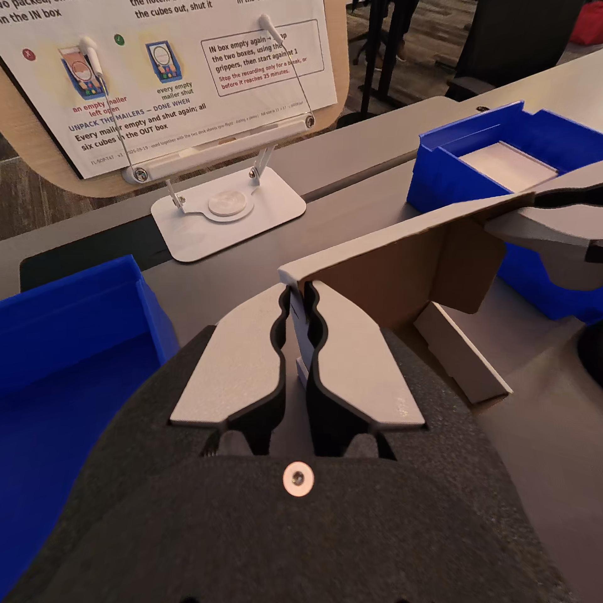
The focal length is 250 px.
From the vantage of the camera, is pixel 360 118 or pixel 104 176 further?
pixel 360 118

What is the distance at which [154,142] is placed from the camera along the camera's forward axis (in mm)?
239

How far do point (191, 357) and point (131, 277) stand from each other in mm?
218

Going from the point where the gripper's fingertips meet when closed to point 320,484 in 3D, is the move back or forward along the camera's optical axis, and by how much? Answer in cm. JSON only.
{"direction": "back", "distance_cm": 9.5}

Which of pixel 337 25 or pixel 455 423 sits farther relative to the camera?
pixel 337 25

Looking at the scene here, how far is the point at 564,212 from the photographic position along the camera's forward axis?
138mm

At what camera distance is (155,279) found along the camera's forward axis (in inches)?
13.67

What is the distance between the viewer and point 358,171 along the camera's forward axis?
476mm

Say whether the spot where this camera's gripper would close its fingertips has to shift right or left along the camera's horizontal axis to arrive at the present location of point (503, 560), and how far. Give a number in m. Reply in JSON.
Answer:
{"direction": "right", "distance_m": 0.033}

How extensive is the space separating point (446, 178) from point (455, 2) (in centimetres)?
617.6

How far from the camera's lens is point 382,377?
0.076 metres

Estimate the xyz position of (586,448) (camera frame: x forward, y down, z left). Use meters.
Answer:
(0.237, 0.138, -0.267)

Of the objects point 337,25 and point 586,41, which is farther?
point 586,41

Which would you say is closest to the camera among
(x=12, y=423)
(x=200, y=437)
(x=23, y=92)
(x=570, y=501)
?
(x=200, y=437)

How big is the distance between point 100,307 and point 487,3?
1.476m

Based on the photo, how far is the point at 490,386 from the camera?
0.230 m

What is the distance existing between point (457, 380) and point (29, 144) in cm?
44.4

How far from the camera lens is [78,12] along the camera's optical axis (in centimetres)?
18.7

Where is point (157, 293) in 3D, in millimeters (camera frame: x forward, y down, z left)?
(336, -10, 191)

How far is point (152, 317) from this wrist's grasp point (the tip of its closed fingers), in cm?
13.2

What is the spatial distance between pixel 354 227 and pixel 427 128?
1.214 feet

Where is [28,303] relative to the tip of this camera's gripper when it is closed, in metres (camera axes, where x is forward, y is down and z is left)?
(0.074, 0.010, 0.235)

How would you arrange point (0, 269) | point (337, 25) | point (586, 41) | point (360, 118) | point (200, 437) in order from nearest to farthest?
point (200, 437) → point (337, 25) → point (0, 269) → point (360, 118) → point (586, 41)

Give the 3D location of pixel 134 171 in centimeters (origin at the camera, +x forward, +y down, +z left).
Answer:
(23.4, -12.0, 15.4)

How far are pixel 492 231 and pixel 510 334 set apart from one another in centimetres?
19.6

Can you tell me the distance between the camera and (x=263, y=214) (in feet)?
1.344

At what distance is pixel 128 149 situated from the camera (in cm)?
23.2
